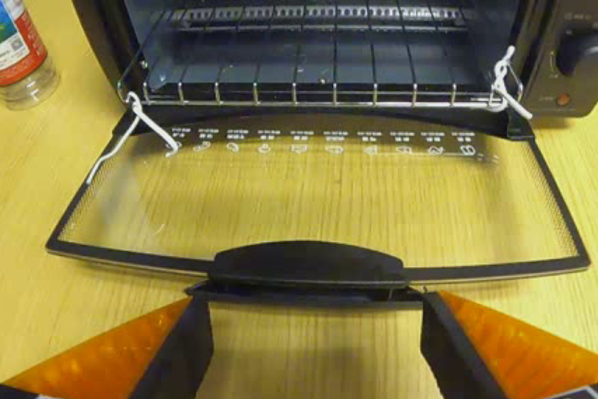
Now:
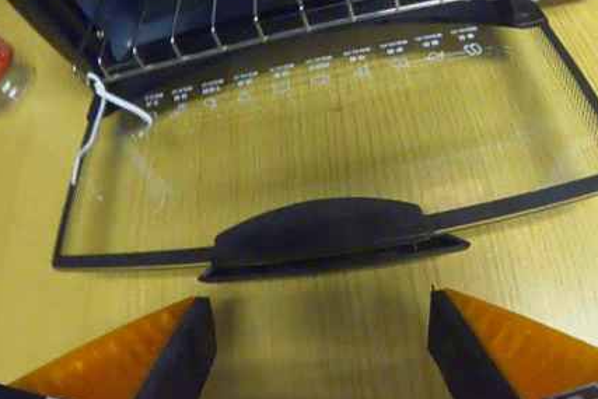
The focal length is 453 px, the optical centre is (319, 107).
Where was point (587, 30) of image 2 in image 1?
[566, 154]
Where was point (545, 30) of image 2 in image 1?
[532, 145]
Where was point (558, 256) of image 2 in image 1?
hidden
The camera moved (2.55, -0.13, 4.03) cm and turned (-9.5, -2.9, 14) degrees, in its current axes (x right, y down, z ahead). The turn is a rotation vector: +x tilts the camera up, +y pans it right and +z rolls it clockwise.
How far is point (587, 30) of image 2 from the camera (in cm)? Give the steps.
Same point in image 1: (566, 154)
Lens distortion: too large to triangulate
Depth ~ 26.3 cm
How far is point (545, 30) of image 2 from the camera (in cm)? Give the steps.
Same point in image 1: (532, 145)
Lens distortion: too large to triangulate
Depth ~ 26.8 cm
